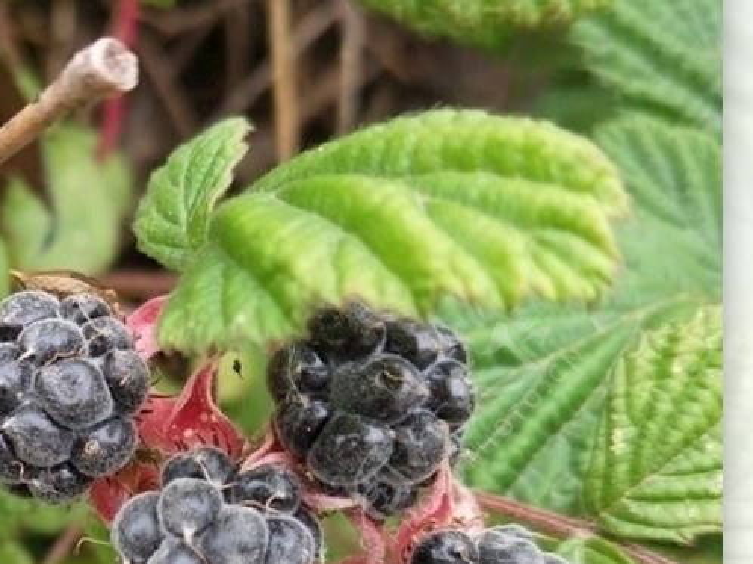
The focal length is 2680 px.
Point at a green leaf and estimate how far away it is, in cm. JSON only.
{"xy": [405, 226], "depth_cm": 16.3}
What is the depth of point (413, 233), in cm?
16.2
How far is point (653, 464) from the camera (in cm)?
20.4
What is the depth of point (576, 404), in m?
0.219
